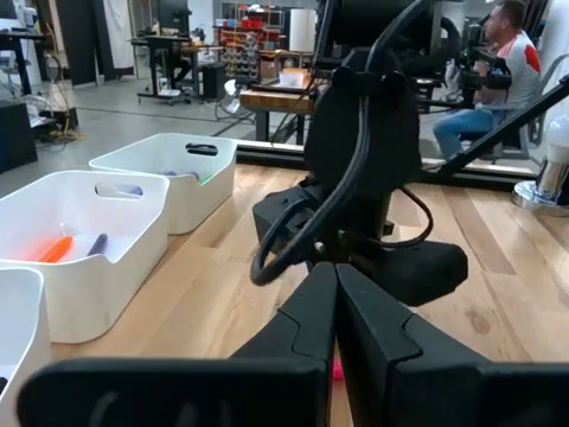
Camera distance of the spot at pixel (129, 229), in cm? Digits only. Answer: 46.4
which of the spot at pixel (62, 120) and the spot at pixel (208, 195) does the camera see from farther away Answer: spot at pixel (62, 120)
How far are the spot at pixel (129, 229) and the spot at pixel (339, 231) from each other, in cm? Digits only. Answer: 32.2
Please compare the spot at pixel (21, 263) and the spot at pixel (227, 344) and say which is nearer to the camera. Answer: spot at pixel (21, 263)
